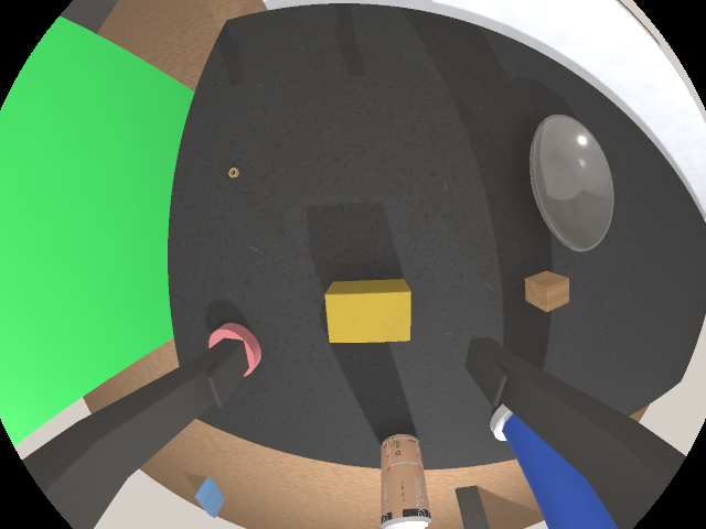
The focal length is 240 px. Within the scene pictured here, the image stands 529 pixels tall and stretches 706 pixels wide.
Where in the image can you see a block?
[368, 311]

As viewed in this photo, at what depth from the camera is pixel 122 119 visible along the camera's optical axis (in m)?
0.248

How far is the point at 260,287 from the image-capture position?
24.2cm

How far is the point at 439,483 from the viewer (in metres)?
1.202

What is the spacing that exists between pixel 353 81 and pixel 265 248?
7.88 inches

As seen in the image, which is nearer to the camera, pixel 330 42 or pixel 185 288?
pixel 330 42

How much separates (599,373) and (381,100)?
540mm

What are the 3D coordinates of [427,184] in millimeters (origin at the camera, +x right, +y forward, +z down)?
(71, 212, -76)

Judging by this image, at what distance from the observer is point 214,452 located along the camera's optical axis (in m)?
1.330

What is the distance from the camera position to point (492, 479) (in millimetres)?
1186

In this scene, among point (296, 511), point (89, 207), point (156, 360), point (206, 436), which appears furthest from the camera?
point (296, 511)

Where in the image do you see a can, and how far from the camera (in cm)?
[403,485], 17.7 cm

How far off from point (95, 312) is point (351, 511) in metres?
2.480

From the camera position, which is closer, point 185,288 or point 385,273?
point 385,273

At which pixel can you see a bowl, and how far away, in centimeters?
(571,182), 18.9 centimeters

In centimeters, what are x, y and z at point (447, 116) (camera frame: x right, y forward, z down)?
(9.6, 19.8, -15.1)

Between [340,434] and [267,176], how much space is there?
333mm

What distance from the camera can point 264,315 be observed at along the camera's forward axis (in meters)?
0.247

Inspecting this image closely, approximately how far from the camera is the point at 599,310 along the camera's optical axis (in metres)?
0.213

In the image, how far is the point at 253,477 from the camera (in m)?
1.348
